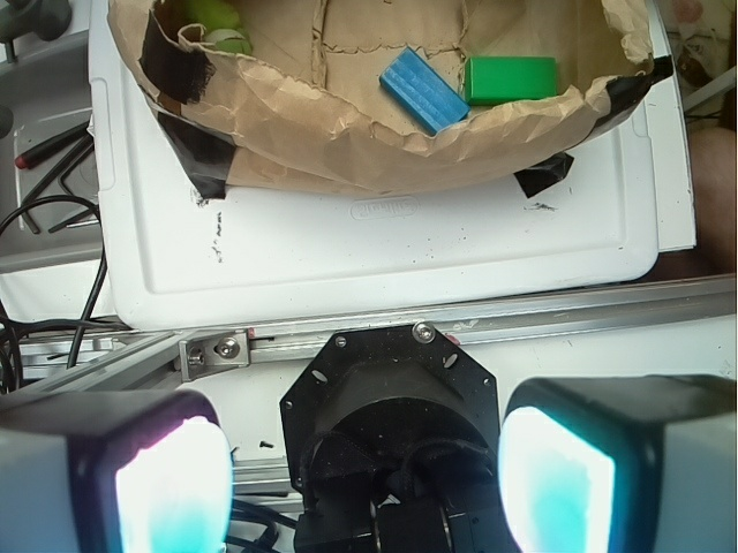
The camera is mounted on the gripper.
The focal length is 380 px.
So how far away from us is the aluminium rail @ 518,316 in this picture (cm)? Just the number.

28.1

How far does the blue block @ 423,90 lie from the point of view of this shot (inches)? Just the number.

10.7

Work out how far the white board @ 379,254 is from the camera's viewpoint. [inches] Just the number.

11.4

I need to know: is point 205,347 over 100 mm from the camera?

Yep.

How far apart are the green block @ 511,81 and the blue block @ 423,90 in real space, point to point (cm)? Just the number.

6.4

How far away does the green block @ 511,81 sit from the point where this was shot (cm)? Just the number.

26.6

